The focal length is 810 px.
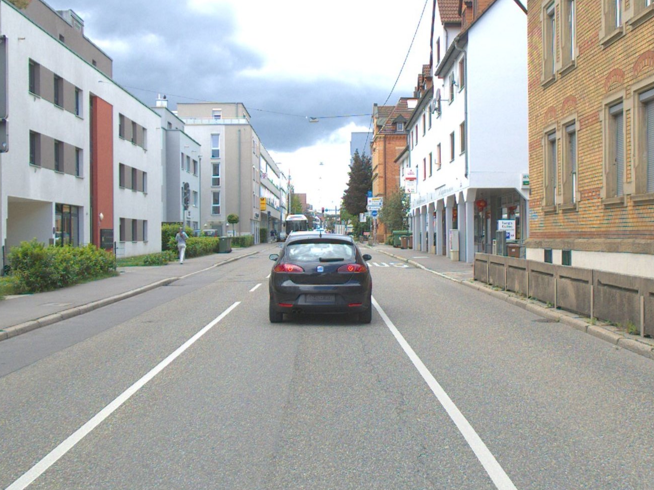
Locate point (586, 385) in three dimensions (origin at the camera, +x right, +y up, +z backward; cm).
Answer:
(264, -136, -820)

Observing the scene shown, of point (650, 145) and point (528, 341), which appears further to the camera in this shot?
point (650, 145)

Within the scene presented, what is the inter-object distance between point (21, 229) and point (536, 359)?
3032 cm

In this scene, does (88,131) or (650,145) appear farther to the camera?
(88,131)

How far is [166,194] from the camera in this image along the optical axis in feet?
217

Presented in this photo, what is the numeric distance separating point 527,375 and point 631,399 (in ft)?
4.81

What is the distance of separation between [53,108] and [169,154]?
103 ft

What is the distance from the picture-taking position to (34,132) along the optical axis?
33150mm

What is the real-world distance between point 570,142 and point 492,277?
3927 mm

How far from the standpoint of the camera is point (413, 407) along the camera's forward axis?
7100mm

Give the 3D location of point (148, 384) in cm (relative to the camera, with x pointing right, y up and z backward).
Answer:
(-181, -135, -827)

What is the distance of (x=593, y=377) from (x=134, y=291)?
14655 mm

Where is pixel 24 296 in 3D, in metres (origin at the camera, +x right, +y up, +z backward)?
(-7.15, -1.17, -19.33)

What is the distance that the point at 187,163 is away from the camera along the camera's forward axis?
7165cm

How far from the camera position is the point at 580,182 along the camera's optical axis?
63.5 feet

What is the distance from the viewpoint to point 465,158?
35.6 meters

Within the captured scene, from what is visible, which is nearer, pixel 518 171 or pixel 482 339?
pixel 482 339

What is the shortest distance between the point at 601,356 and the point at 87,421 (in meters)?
6.44

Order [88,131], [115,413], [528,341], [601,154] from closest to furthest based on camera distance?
[115,413], [528,341], [601,154], [88,131]

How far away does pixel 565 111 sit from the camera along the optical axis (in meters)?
20.4

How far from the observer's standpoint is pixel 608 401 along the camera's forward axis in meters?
7.39

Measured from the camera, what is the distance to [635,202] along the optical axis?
15.9m

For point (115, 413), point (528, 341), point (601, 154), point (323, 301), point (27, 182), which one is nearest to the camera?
point (115, 413)
